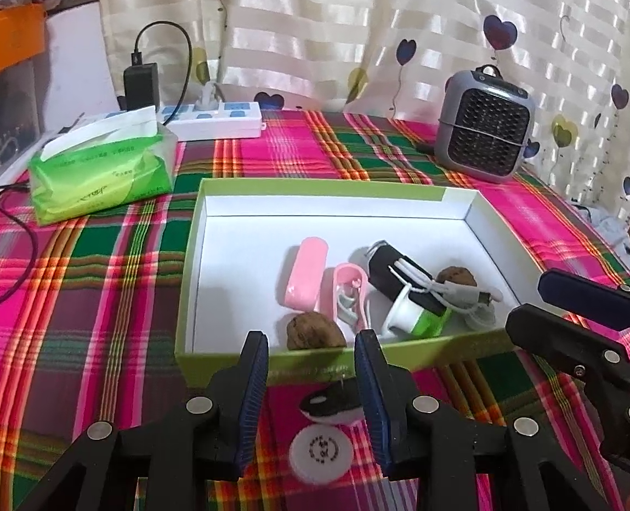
Operator: Depth to pixel (x=408, y=484), please. Reply in plain English.
Robot: Pixel (x=408, y=484) sits about 5.1 inches away.
Operator: Depth of pixel (x=198, y=285) from the viewer? Reply in plain English.
Robot: About 8.1 inches.
Operator: dist pixel (x=56, y=262) to pixel (x=499, y=245)? Reply in plain English.
Robot: approx 14.0 inches
Operator: How far does pixel (x=485, y=205) lie from the point of view of this shot? Reply in plain English.
Robot: Estimated at 10.7 inches.
Operator: Tell me the distance from the viewpoint to pixel (x=163, y=57). Reply in plain English.
Robot: Pixel (x=163, y=57) sits about 14.8 inches away.
